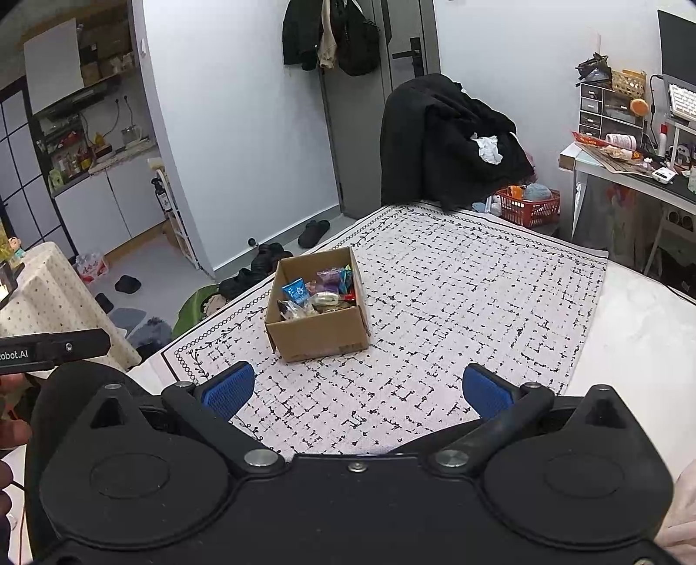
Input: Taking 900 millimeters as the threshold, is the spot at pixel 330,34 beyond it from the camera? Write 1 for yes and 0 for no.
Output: 1
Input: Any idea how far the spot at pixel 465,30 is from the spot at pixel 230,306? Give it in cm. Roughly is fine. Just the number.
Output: 123
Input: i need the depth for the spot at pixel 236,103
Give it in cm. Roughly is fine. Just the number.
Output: 128
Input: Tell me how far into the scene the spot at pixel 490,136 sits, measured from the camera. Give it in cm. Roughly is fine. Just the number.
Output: 87
